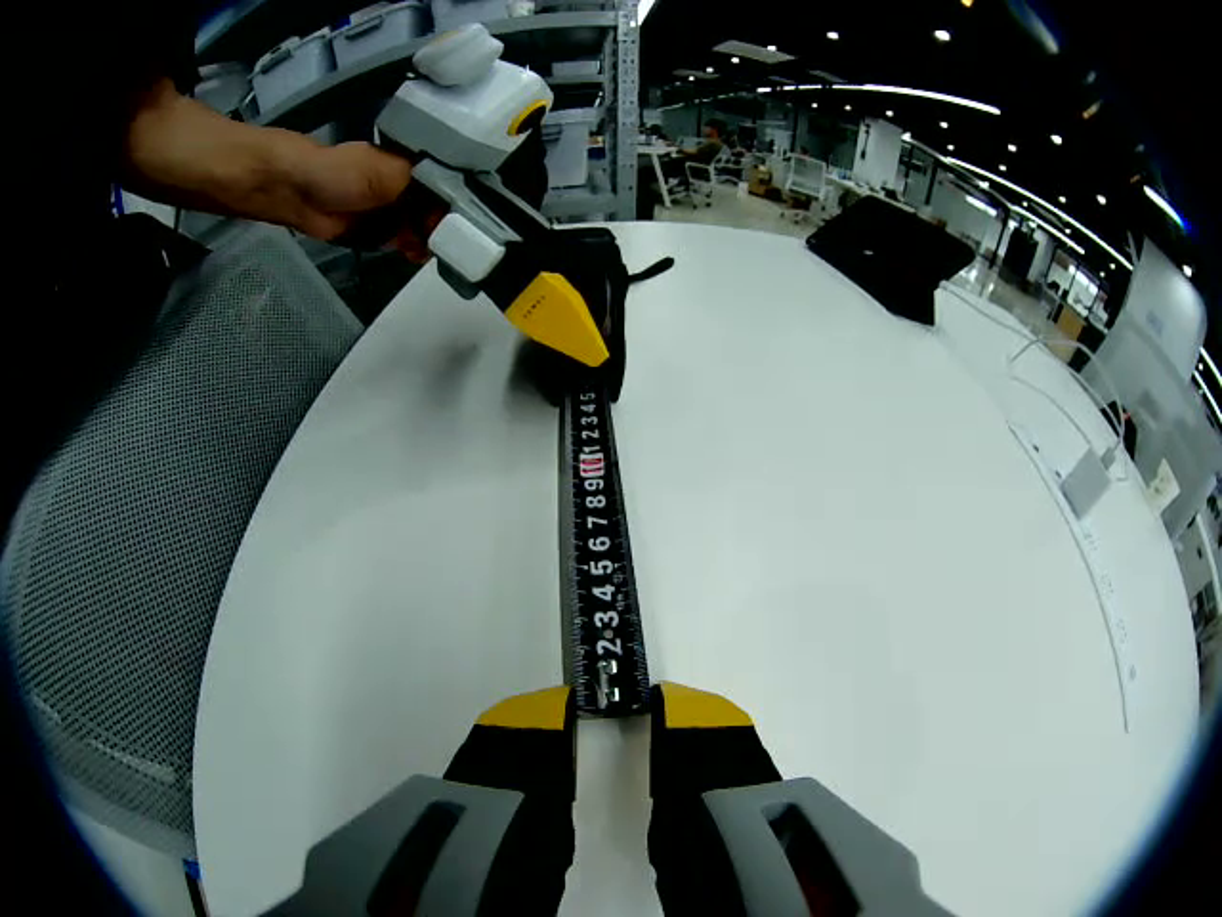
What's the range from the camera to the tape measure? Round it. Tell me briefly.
About 12 centimetres from the camera.

